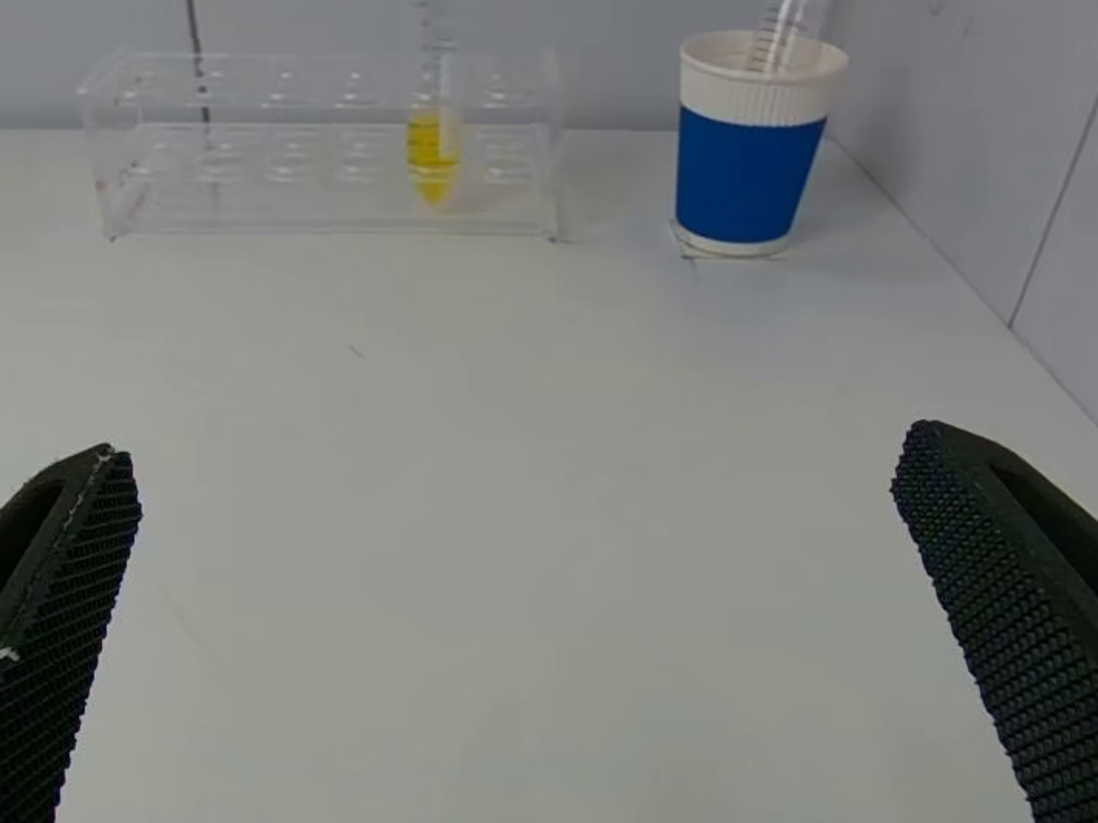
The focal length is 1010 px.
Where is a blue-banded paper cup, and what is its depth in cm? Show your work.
Position in the image: (750, 115)
Endpoints: (756, 254), (764, 74)
Size in pixels = sqrt((764 - 756)**2 + (254 - 74)**2) = 180 px
Physical size ~ 8.7 cm
Distance = focal length * physical size / size in pixels = 1010 * 8.7 / 180 = 48.8 cm
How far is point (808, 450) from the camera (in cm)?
37.6
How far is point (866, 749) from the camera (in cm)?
26.8
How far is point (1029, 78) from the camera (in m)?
0.435
